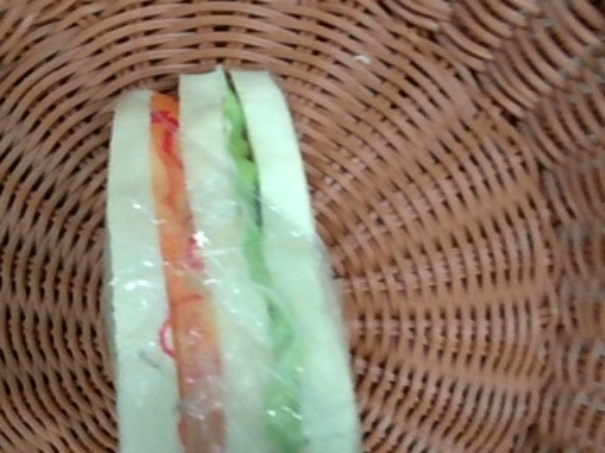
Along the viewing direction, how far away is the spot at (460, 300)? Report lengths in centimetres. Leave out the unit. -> 21.3
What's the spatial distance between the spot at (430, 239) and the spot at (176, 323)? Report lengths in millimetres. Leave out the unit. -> 101
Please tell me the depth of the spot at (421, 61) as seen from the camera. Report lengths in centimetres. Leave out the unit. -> 20.6
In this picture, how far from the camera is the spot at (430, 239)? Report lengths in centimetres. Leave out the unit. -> 21.1
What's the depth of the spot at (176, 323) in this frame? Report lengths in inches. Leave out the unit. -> 5.5
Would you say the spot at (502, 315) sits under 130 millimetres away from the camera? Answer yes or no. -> no
